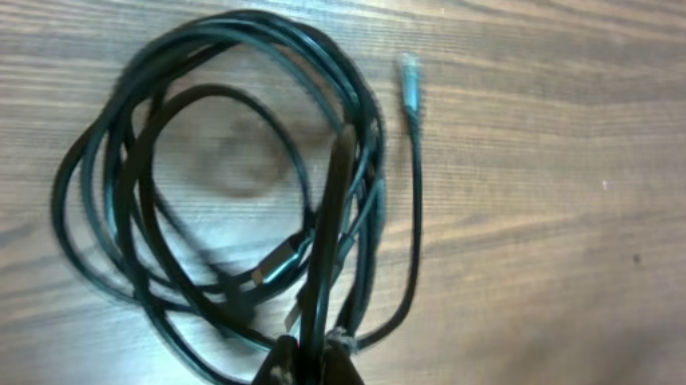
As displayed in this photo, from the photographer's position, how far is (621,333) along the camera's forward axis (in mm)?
352

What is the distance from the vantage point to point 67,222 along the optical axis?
21.5cm

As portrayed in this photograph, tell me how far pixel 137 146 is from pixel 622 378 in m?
0.416

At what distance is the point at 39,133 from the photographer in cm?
19.8

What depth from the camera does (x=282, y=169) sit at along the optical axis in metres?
0.235

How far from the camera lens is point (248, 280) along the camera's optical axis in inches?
9.94

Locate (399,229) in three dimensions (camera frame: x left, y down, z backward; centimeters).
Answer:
(-3.4, 2.3, -26.6)

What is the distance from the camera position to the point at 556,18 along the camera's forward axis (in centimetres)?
24.6

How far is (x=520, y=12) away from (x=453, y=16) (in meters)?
0.039

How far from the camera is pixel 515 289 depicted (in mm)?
307

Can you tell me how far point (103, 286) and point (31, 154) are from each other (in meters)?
0.079

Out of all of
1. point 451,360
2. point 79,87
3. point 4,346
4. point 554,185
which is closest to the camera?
point 79,87

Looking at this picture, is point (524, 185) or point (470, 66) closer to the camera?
point (470, 66)

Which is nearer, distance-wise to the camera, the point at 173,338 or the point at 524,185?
the point at 173,338

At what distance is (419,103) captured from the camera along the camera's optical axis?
0.242 meters

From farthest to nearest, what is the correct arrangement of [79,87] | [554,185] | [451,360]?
1. [451,360]
2. [554,185]
3. [79,87]

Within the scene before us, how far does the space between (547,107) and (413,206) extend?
97 millimetres

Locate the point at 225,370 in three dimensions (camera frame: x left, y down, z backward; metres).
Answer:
(0.076, 0.115, -0.271)

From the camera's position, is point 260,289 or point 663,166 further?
point 663,166

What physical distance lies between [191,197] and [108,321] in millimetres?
90

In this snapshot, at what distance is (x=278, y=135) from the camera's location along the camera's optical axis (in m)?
0.228

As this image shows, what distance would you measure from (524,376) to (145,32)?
0.350 meters

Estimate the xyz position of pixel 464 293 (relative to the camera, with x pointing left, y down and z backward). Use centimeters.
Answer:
(-8.2, 6.9, -29.7)
